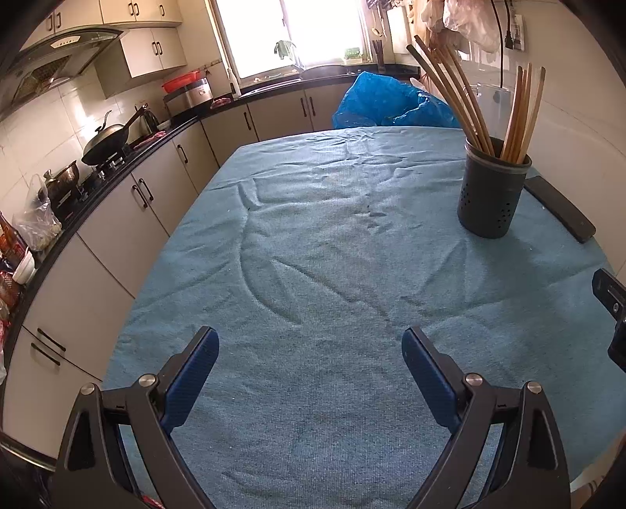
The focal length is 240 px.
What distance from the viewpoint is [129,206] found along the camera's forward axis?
2.634 feet

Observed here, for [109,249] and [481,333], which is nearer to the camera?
[481,333]

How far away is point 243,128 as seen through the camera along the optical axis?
1370 millimetres

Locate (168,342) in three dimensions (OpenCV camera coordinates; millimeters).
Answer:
(-148, 83, 209)

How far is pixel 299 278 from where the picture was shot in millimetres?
240

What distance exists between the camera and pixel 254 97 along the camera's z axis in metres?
1.209

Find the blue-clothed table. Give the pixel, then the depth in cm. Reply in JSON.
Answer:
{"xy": [313, 274], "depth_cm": 24.0}

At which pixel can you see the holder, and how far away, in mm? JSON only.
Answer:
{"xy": [492, 192], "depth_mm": 188}

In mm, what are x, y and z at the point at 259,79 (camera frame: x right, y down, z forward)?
(-434, -1539, 1570)

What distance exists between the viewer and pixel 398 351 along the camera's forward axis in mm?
171

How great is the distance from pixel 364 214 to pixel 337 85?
1303 millimetres

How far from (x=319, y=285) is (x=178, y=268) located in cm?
19.2

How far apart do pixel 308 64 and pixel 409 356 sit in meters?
2.164

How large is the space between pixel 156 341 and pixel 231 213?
21.7 cm

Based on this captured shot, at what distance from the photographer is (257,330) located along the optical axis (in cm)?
20.7

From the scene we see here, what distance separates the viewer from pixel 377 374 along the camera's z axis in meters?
0.162

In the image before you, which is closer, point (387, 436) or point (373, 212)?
point (387, 436)

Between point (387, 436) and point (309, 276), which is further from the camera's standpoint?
point (309, 276)

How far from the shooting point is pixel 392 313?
0.195m
